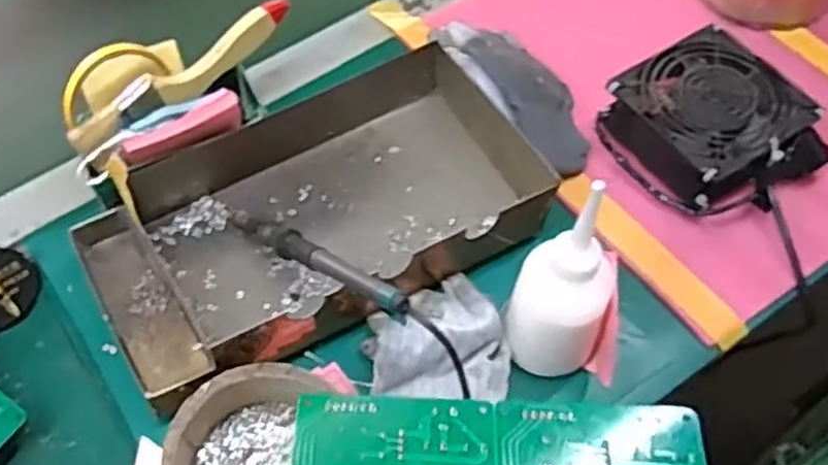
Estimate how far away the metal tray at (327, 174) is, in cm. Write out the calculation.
Endpoints: (106, 320), (508, 121)
Real size ≈ 33.8 cm
Size in the image = √((508 - 106)² + (320 - 121)²) = 449 px
Focal length ≈ 770 px
Distance = focal length · real size / size in the image = 770 · 33.8 / 449 = 58.0 cm
